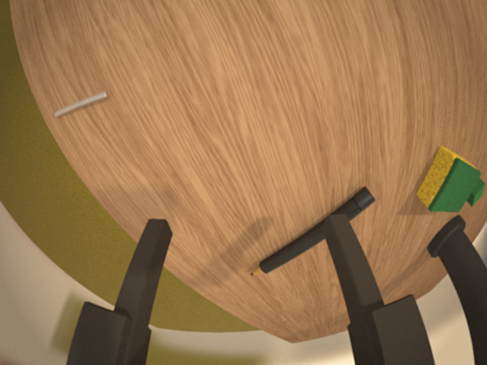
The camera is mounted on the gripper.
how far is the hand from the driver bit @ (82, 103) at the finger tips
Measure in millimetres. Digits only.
133
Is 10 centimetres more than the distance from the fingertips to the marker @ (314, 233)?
yes
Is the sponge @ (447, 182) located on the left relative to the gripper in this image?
no
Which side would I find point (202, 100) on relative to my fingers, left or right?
left
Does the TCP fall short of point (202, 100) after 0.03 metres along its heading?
yes
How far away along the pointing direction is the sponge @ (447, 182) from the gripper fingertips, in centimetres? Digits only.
1.5
